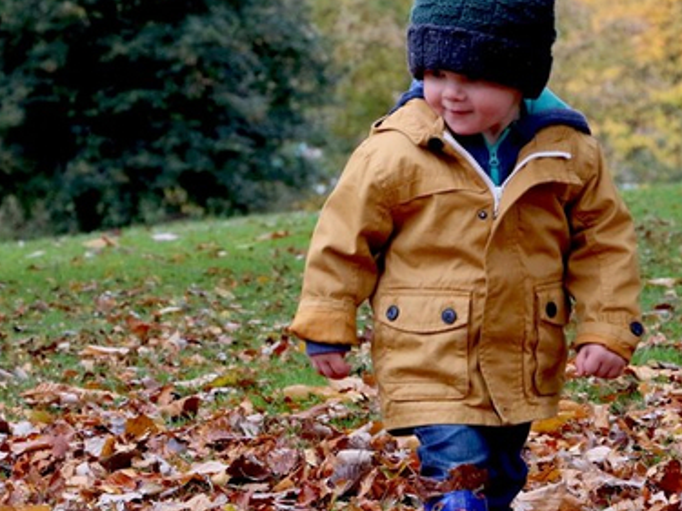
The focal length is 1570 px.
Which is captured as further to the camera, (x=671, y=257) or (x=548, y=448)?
(x=671, y=257)

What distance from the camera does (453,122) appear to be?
393 centimetres

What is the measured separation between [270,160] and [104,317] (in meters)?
16.3

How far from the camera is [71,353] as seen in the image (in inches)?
352

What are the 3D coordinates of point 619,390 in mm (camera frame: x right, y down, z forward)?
(1216, 589, 6839)

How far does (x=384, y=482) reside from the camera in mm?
5308

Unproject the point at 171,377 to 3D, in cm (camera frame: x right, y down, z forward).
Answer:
(-84, 61, 793)

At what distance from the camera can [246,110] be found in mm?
25397

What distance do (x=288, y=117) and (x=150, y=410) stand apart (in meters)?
20.3

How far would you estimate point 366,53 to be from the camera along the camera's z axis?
3080cm

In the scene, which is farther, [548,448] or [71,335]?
[71,335]

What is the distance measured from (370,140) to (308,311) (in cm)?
46

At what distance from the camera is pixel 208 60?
25.1 meters

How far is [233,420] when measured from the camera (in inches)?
253

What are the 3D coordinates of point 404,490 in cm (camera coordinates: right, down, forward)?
(21, 78, 522)

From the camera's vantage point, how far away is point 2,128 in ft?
81.2

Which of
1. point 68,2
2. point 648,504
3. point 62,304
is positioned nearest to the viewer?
point 648,504

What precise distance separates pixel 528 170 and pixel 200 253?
11.0 meters

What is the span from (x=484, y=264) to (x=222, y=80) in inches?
873

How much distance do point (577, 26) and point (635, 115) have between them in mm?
3013

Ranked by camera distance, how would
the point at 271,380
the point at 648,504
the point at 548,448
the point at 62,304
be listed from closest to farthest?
1. the point at 648,504
2. the point at 548,448
3. the point at 271,380
4. the point at 62,304

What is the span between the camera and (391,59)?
1213 inches

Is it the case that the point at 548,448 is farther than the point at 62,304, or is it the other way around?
the point at 62,304
